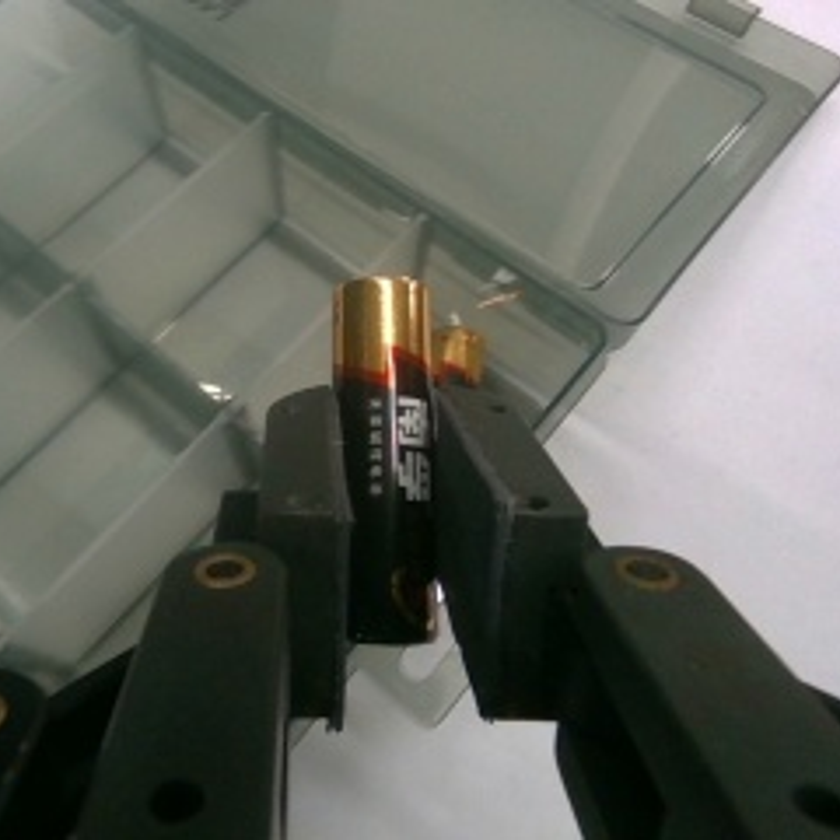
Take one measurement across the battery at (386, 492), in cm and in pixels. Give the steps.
True size: about 4.4 cm
Edges: (379, 277), (391, 641)
Size in pixels = sqrt((391 - 379)^2 + (641 - 277)^2) = 364 px
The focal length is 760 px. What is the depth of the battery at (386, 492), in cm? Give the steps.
Depth = focal length * true size / size in pixels = 760 * 4.4 / 364 = 9.2 cm
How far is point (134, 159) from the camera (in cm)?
23.0
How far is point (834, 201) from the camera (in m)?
0.217
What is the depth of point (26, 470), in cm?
19.6
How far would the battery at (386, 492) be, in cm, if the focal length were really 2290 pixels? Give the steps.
Depth = focal length * true size / size in pixels = 2290 * 4.4 / 364 = 27.7 cm
